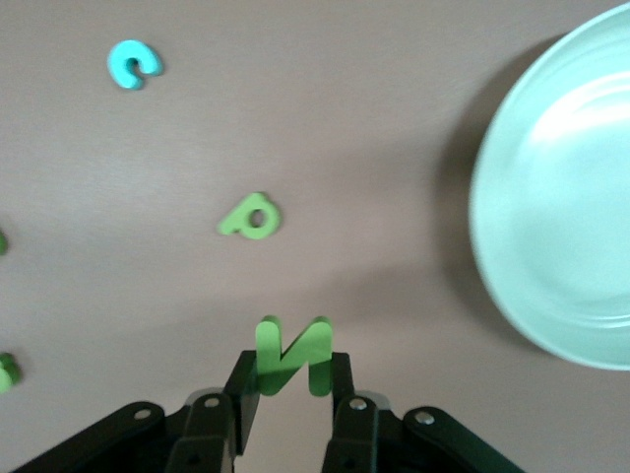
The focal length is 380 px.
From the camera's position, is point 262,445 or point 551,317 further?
point 262,445

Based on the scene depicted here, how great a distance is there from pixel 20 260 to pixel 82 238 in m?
0.042

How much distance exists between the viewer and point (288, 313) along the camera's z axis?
0.780 feet

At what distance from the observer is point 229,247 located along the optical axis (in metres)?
0.230

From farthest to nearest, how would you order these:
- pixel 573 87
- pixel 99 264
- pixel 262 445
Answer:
pixel 262 445, pixel 99 264, pixel 573 87

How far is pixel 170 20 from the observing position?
0.672 ft

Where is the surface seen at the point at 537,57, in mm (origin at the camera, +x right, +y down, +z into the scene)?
(121, -101, 209)

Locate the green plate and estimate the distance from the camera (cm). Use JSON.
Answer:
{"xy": [511, 256], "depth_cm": 21.7}

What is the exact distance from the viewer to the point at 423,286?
23.5cm

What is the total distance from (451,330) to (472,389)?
0.045m

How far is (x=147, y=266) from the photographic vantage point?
23.1 cm

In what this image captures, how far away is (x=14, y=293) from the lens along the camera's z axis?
23.4 centimetres

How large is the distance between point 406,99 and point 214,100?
0.108 m

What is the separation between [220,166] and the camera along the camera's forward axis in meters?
0.220

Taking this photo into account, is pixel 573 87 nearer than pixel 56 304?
Yes

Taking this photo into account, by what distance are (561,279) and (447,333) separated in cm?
7.4

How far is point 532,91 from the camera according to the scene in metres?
0.198

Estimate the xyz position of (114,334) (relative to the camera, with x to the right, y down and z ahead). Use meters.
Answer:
(-0.129, 0.059, 0.240)
